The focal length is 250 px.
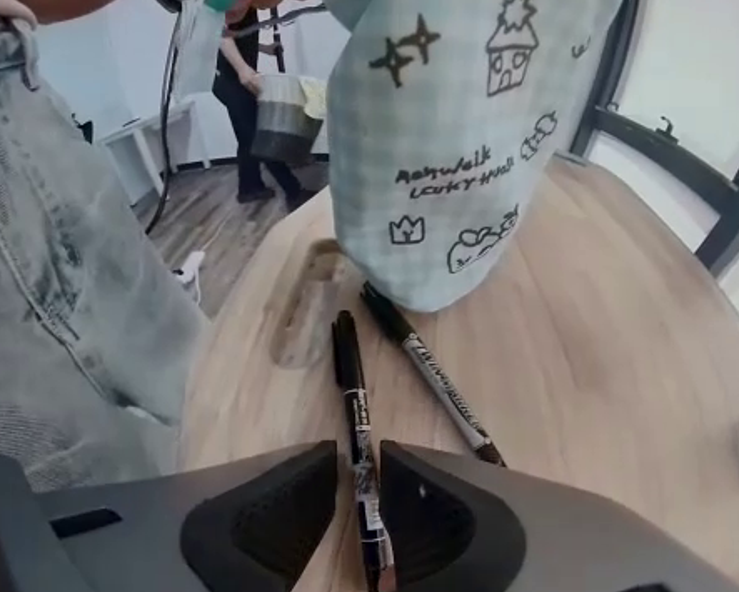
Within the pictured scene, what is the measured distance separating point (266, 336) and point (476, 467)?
0.129 m

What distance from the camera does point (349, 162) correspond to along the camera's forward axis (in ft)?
0.272

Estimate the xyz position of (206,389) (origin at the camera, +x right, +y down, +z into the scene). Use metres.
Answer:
(-0.091, 0.051, 0.118)

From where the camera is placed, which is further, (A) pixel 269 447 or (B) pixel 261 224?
(B) pixel 261 224

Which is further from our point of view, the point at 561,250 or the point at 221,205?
the point at 221,205

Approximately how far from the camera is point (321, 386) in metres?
0.124

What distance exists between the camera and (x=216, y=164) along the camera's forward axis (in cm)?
221.1

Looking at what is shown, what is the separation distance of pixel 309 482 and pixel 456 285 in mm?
116

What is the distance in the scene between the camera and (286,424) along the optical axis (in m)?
0.109

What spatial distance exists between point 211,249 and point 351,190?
5.150ft

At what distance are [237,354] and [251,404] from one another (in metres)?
0.034

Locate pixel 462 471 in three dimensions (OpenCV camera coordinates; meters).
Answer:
(0.033, 0.059, 0.072)

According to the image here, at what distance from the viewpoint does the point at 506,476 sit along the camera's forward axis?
0.065 m

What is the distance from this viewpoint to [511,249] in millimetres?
215

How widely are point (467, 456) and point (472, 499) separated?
52 millimetres

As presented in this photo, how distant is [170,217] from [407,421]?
223.7 centimetres

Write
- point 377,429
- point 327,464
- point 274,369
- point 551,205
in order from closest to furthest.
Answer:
point 327,464
point 377,429
point 274,369
point 551,205

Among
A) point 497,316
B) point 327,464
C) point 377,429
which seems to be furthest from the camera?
point 497,316

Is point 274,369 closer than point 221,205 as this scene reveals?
Yes

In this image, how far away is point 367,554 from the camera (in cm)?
8.0

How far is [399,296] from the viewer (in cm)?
13.4

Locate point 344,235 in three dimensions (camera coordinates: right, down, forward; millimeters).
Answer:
(-11, -27, 111)

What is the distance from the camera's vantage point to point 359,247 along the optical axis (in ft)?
0.365
